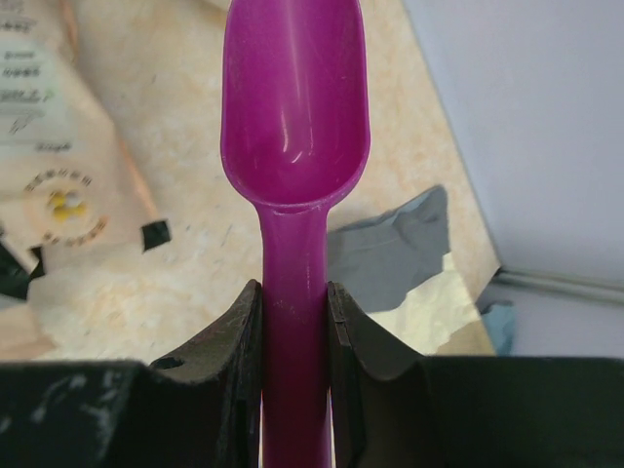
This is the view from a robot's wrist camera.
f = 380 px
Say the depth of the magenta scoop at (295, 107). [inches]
6.0 inches.
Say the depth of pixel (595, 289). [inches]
23.2 inches.
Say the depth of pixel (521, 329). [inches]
24.9 inches.
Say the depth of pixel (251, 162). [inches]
5.8 inches.
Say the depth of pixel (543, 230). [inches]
23.6 inches.
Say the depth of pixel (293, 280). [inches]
5.1 inches.
